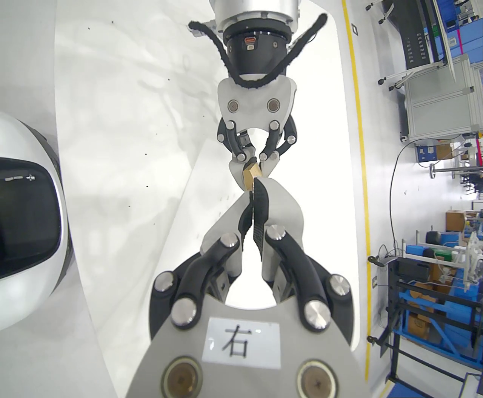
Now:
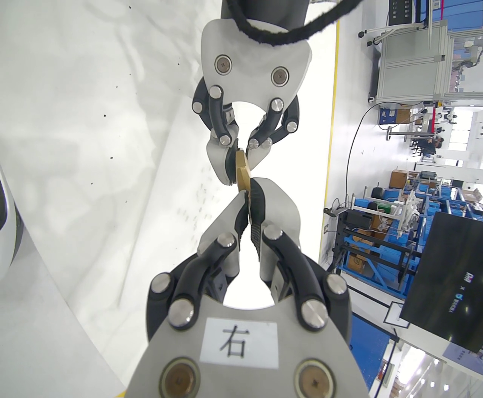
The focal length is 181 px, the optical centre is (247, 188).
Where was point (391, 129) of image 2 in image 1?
[433, 166]
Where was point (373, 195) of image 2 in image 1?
[427, 240]
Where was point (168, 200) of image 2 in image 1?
[190, 224]
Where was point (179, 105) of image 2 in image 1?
[203, 145]
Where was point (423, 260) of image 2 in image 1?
out of view
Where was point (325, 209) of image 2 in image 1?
[370, 258]
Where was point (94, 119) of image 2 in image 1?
[138, 157]
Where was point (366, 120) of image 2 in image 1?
[403, 159]
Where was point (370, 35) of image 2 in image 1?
[390, 81]
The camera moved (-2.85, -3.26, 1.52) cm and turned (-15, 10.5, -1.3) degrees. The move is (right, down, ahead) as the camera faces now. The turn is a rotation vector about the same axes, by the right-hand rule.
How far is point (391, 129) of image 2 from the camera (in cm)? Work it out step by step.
Same point in image 1: (433, 166)
Lens distortion: too large to triangulate
Depth ≈ 373.5 cm
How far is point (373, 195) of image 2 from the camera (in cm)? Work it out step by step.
Same point in image 1: (427, 240)
Lens distortion: too large to triangulate
Depth ≈ 372.0 cm
